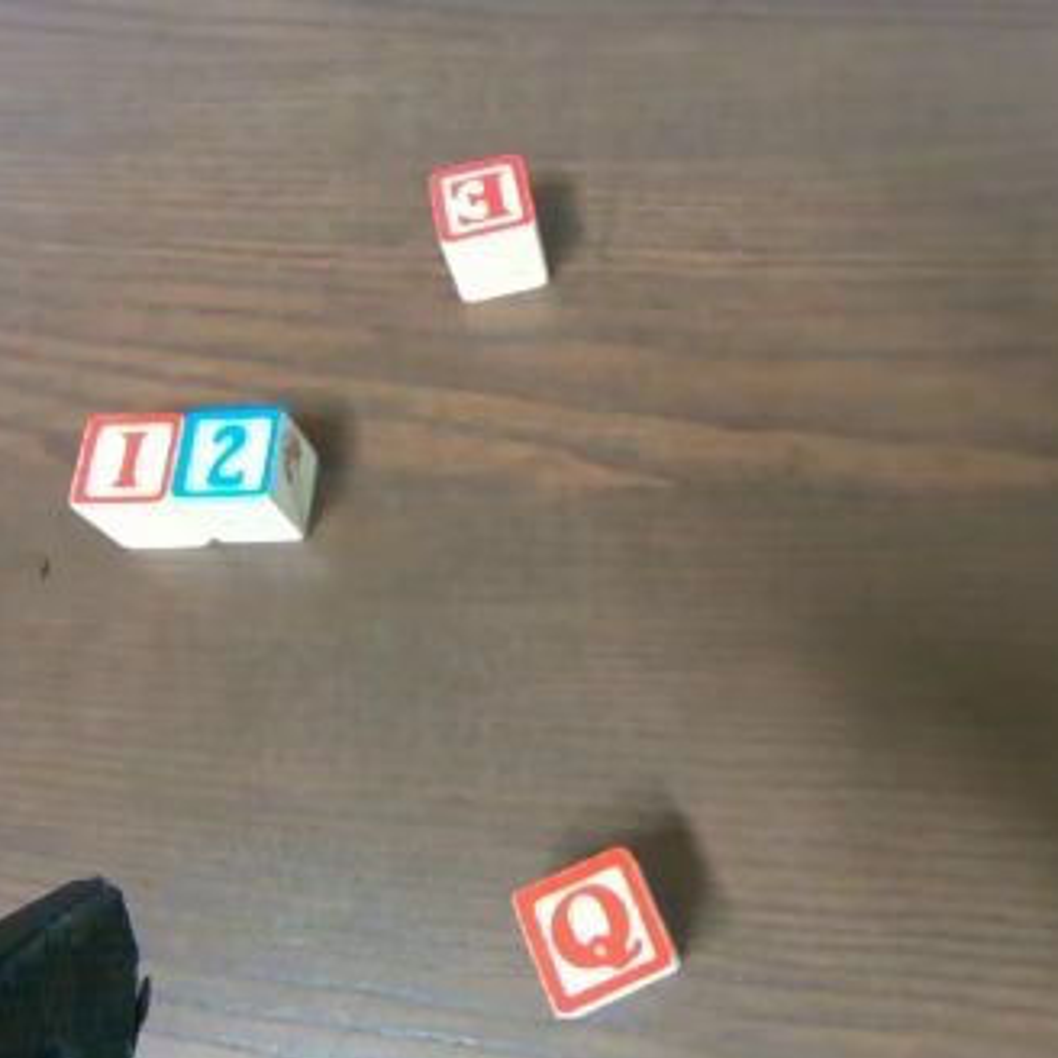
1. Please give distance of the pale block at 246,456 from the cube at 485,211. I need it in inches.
4.1 inches
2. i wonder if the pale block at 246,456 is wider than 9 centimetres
no
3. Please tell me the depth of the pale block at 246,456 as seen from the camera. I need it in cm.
29.8 centimetres
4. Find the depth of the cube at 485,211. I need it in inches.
12.8 inches
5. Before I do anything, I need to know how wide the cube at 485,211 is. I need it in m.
0.031 metres
